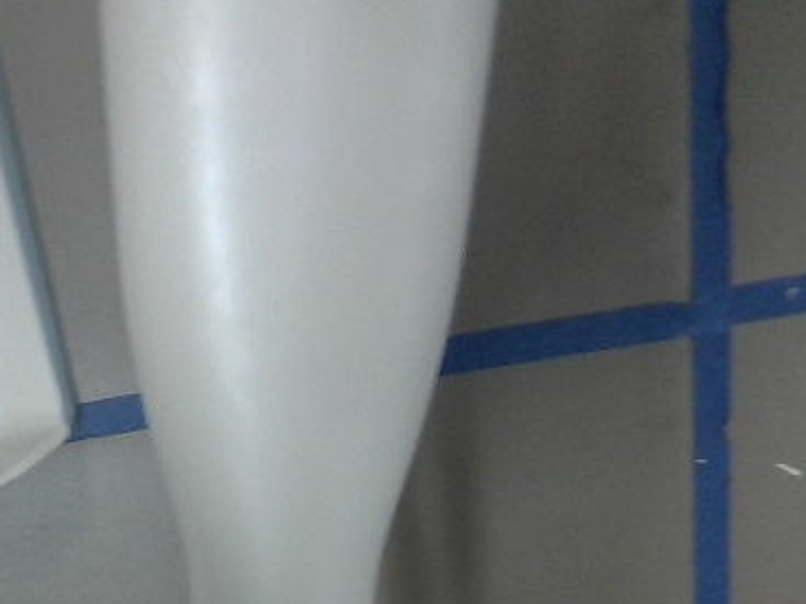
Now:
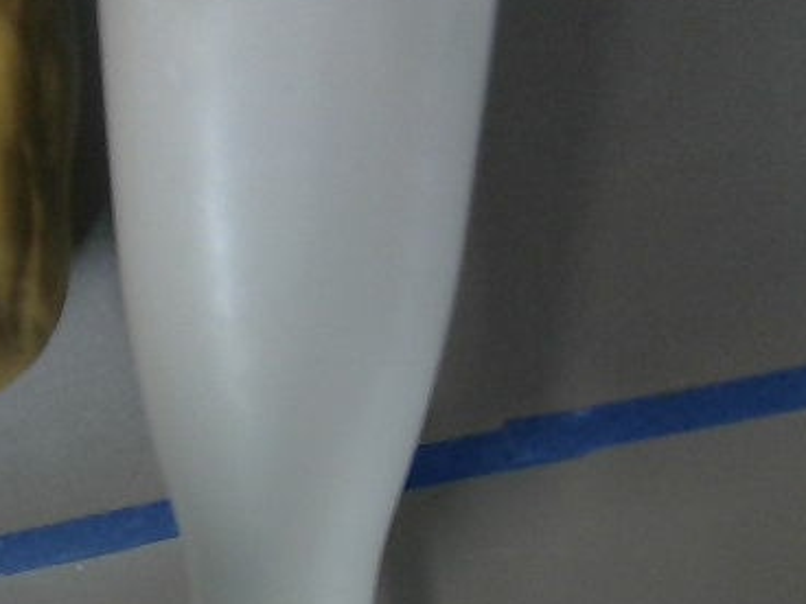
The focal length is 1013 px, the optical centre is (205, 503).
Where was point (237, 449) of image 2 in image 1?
moved
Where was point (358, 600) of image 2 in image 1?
moved
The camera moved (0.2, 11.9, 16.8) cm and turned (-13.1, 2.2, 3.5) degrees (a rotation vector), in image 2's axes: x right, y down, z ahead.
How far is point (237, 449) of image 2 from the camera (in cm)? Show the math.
Match in image 1: it moved, so can't triangulate
Depth ≈ 11.7 cm
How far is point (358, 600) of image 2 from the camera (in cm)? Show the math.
Match in image 1: it moved, so can't triangulate
Depth ≈ 12.7 cm
